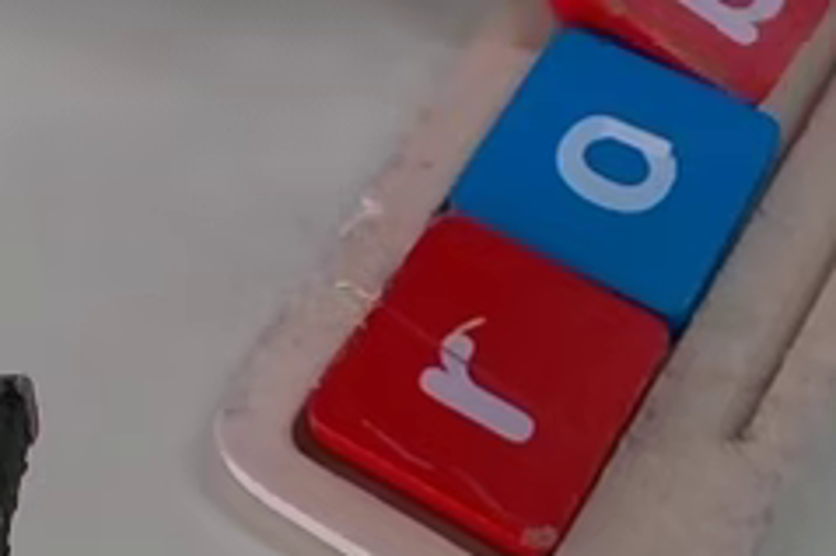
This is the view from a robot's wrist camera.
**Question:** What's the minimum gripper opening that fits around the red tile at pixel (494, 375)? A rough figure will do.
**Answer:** roughly 3 centimeters

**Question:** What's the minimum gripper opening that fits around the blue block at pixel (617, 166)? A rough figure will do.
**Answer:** roughly 3 centimeters

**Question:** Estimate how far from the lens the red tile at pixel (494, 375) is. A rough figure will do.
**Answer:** roughly 15 centimeters

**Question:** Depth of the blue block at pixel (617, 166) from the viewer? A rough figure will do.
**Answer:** roughly 17 centimeters

